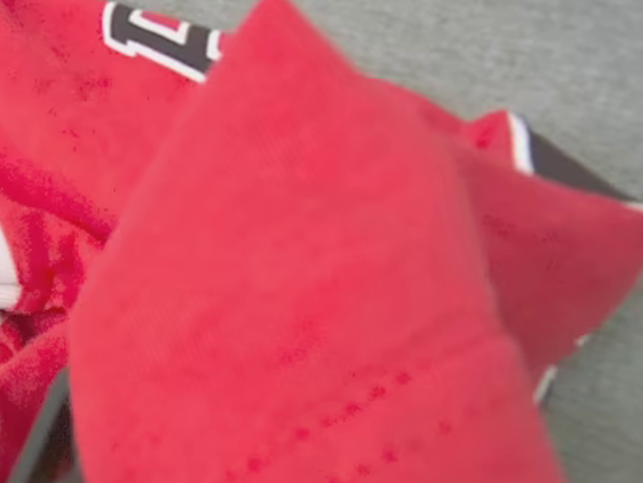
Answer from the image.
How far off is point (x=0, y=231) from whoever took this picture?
The camera sees point (x=0, y=231) at a depth of 19.0 centimetres.
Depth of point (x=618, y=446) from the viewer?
From the lens, point (x=618, y=446) is about 16.6 centimetres away.
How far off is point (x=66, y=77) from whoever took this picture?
From the lens, point (x=66, y=77) is about 20.3 centimetres away.
